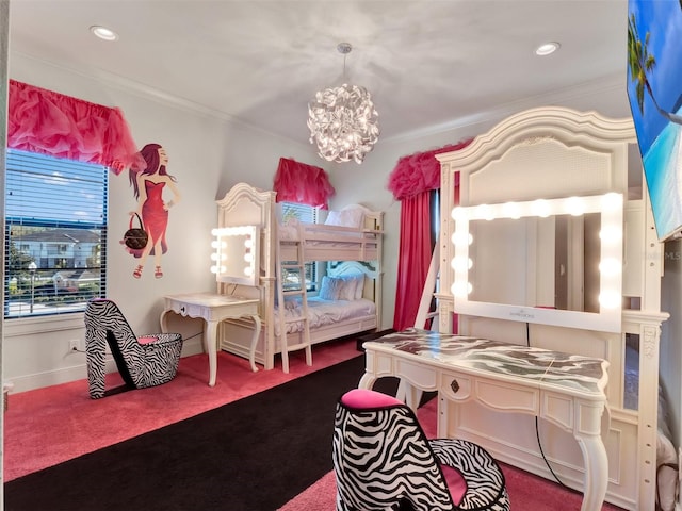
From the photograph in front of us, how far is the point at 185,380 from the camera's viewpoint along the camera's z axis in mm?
3086

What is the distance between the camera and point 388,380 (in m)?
3.24

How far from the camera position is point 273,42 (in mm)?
2529

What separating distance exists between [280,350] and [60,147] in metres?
2.60

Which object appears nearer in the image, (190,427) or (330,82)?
(190,427)

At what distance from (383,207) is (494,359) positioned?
10.9 ft

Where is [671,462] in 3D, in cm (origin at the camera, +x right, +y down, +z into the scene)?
(151, 95, 155)

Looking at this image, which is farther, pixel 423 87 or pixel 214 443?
pixel 423 87

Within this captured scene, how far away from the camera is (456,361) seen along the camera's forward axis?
1605 mm

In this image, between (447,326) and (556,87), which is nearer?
(447,326)

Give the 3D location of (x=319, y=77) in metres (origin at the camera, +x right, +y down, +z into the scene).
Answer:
(-0.19, -1.58, 3.01)

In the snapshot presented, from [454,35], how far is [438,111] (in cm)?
130

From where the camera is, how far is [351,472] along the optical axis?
1002 millimetres

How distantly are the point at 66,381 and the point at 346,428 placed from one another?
3209mm

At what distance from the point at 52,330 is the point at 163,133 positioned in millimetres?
2097

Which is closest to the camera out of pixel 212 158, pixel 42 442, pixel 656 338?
pixel 656 338

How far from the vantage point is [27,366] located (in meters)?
2.80

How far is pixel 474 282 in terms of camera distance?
210 cm

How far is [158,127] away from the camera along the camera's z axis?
137 inches

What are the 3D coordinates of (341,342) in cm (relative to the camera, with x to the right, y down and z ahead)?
(1, 116, 455)

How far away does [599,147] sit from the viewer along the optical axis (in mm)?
1714

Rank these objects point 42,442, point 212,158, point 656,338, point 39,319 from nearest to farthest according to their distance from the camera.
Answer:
point 656,338 < point 42,442 < point 39,319 < point 212,158

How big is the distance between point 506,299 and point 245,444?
1.80 m
